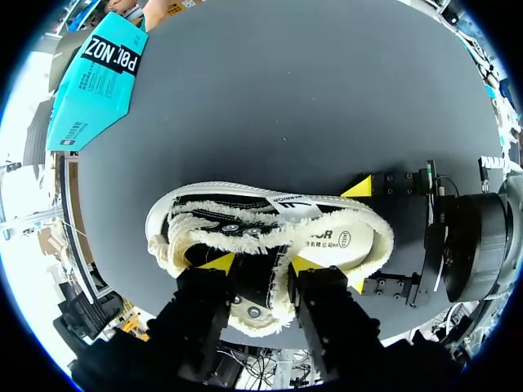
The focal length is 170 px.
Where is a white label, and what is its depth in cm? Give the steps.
Pixel: (295, 207)
Opposite edges: (274, 208), (318, 208)
Apparent span = 318 - 274 = 44 px
Real span ≈ 3.4 cm
Depth = focal length * real span / apparent span = 170 * 3.4 / 44 = 13.1 cm
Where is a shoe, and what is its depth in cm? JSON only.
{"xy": [225, 220], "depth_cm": 12.7}
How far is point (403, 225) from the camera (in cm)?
15.4
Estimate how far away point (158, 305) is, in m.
0.259
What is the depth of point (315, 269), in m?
0.088
